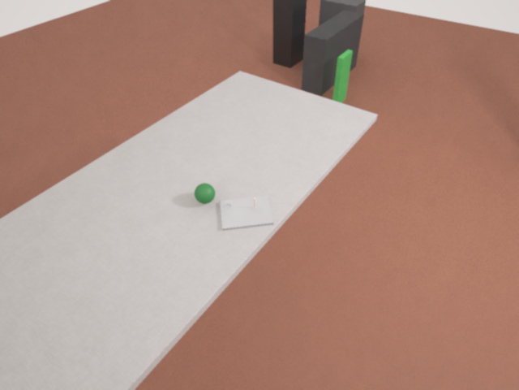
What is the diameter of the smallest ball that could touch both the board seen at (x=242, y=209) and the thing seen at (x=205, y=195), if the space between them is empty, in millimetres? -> 20 millimeters
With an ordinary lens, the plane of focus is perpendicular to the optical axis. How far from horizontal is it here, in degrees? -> 46 degrees
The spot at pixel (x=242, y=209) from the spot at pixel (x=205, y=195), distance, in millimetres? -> 124 millimeters
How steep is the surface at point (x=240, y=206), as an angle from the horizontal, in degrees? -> 0 degrees
